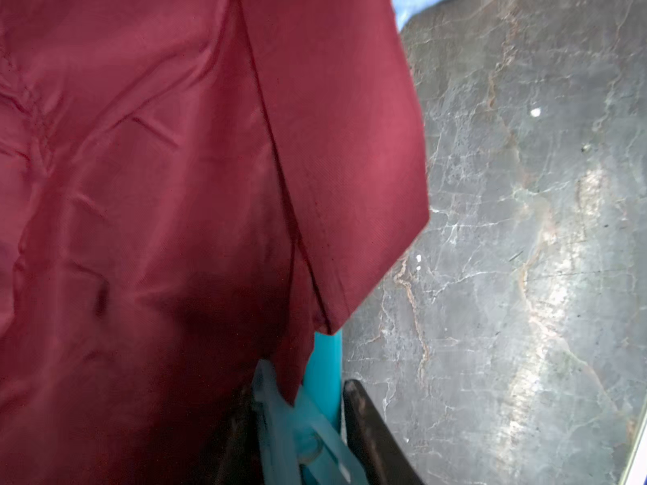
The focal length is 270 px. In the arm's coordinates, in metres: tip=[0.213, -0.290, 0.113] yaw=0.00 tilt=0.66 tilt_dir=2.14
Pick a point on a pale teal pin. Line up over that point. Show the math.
Pale teal pin: at (283, 424)
Where the gripper would land: (299, 394)
Offset right in the image ~ 0.005 m (measured parallel to the ground, though from here the point appears left of the landing spot)
Offset up in the image ~ 0.003 m
Image right, in the arm's axes = (cos(yaw), sin(yaw)) = (cos(0.00), sin(0.00)) = (1.000, 0.000)
Image up, in the arm's axes = (-sin(yaw), cos(yaw)) = (0.000, 1.000)
Move = offset right * image right + offset up * image up = 0.005 * (1.000, 0.000) + 0.003 * (0.000, 1.000) = (0.005, 0.003) m
New position = tip + move = (0.213, -0.290) + (0.005, 0.003) = (0.218, -0.287) m
Distance to move = sqrt(0.005**2 + 0.003**2) = 0.006 m
Lined up before the move (within 0.02 m)? 0.006 < 0.02, so yes
